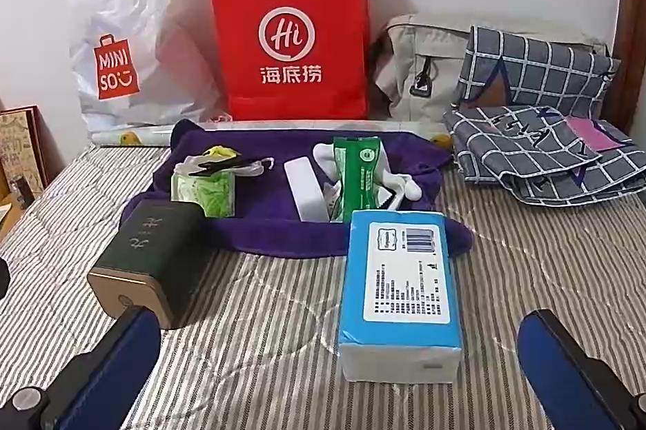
What does the blue tissue pack measure across? Give it in mm. Tell me briefly. Answer: The blue tissue pack: about 90 mm.
Need depth of the blue tissue pack from the camera. Give it in mm. Tell me briefly. Answer: Around 330 mm.
What is the true 3D distance from the blue tissue pack near (400, 284) to the purple cloth near (277, 230)? Give it in mm. Tell me briefly. Answer: Close to 157 mm.
What's the distance to the bench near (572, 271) from the camera position? Give it in mm. Tell me briefly. Answer: Looks like 406 mm.
